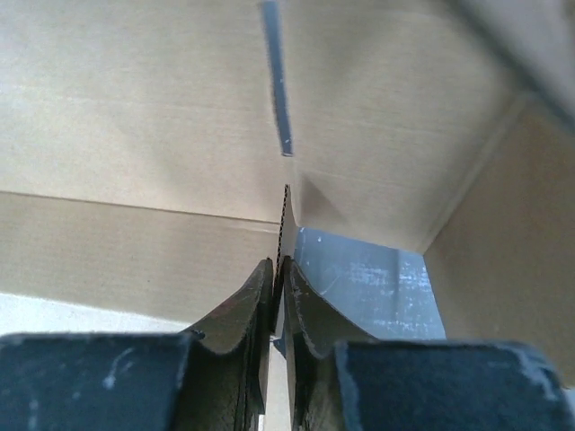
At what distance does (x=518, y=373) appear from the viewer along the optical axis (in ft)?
0.104

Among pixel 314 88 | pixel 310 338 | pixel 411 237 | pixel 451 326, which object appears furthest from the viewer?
pixel 411 237

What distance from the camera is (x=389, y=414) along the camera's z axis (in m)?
0.029

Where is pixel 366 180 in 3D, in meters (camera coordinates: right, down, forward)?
(0.034, -0.016, 0.151)

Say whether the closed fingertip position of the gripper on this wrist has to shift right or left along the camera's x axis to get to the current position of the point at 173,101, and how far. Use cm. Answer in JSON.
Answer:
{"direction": "left", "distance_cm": 4.0}

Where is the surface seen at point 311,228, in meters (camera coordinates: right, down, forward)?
(0.014, 0.006, 0.204)

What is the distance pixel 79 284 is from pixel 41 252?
1.27 inches

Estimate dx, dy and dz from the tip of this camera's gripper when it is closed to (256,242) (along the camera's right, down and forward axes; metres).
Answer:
(-0.013, -0.007, 0.042)

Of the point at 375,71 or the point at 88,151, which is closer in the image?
the point at 375,71

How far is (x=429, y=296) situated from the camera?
0.660 feet

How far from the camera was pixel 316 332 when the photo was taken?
0.076 m

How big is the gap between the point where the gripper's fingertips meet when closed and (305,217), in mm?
42

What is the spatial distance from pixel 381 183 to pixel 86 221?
168 millimetres

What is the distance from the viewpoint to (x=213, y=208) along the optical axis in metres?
0.191

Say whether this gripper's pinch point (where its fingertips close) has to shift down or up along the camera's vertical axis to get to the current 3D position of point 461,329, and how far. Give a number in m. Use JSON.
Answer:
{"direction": "down", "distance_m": 0.028}

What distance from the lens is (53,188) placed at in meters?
0.202

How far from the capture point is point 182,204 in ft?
0.631

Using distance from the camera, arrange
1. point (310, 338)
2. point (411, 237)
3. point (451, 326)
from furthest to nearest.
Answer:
point (411, 237) > point (451, 326) > point (310, 338)

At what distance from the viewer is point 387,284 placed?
0.662 feet

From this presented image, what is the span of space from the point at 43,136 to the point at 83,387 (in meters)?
0.175

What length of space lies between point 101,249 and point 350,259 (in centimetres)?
14.4

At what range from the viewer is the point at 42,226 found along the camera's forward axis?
21.0cm

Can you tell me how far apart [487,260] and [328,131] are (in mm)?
76

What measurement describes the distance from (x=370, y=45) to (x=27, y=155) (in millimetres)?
177

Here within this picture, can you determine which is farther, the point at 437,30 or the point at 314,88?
the point at 314,88

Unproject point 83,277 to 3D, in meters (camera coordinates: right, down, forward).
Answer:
(-0.119, 0.034, 0.203)

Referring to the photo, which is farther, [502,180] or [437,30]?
[502,180]
